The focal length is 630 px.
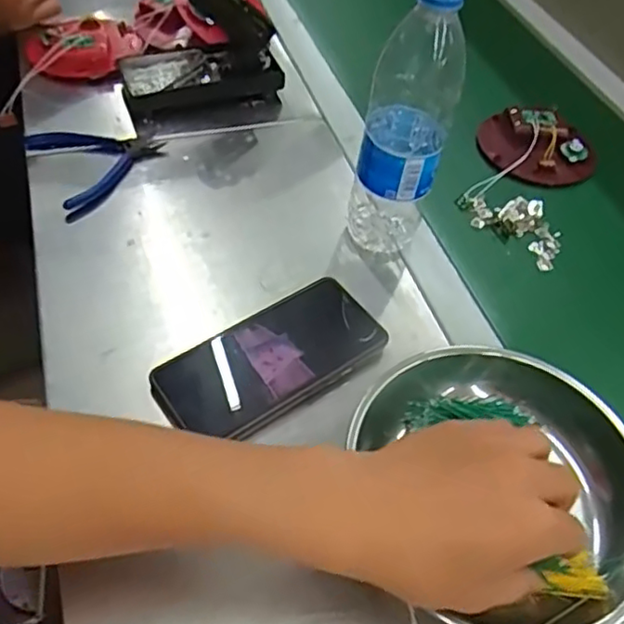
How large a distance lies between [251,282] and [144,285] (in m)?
0.086

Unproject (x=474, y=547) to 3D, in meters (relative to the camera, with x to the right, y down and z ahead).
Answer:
(0.076, 0.111, 0.295)

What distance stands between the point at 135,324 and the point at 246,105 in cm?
30.7

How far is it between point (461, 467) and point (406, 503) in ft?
0.104

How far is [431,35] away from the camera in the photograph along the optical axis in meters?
0.426

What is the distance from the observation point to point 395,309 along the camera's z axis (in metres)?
0.622

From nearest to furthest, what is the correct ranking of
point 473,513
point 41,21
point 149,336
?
point 473,513
point 149,336
point 41,21

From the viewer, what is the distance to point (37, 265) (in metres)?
0.520

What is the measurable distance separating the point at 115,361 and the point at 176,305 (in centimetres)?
6.5

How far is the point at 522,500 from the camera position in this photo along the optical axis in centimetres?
29.8

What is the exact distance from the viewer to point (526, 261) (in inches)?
22.62

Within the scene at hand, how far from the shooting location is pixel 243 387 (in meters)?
0.443

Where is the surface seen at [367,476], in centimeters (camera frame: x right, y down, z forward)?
(2.7, 8.0, 30.6)

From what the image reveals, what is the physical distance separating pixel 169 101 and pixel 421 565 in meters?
0.531

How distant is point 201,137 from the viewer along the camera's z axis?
638mm

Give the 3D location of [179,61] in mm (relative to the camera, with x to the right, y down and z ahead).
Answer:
(-144, -272, 684)

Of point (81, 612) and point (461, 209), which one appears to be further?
point (461, 209)

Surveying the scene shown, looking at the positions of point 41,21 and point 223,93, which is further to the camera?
point 41,21

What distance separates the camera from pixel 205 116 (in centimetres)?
65.6

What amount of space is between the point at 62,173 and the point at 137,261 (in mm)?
140

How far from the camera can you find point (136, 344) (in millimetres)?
471

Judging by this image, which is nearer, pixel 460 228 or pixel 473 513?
pixel 473 513

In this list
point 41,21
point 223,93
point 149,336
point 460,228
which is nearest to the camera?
point 149,336
